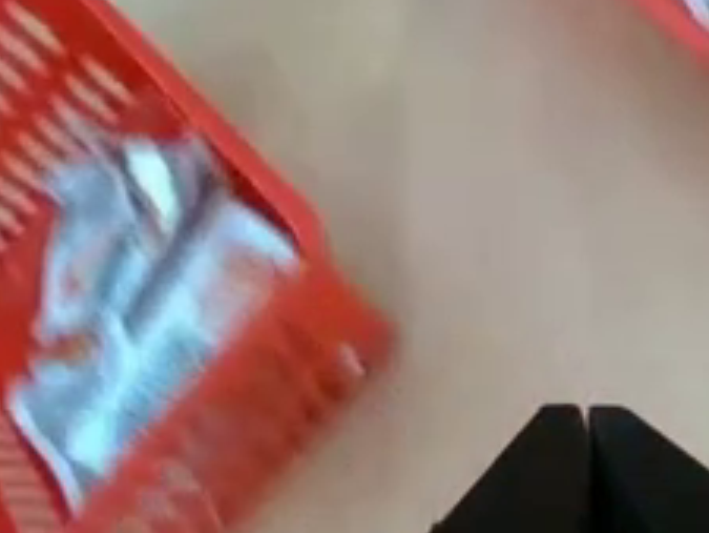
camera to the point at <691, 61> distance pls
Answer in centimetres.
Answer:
Estimated at 22.1 centimetres.
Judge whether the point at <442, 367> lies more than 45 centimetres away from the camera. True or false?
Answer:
false
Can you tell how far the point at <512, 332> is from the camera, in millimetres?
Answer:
222 millimetres or so.
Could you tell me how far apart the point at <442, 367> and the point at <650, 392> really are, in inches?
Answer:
It's about 1.9 inches.
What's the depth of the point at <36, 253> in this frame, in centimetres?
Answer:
That's 30.9 centimetres.
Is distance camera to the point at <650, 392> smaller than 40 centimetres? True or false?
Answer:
true
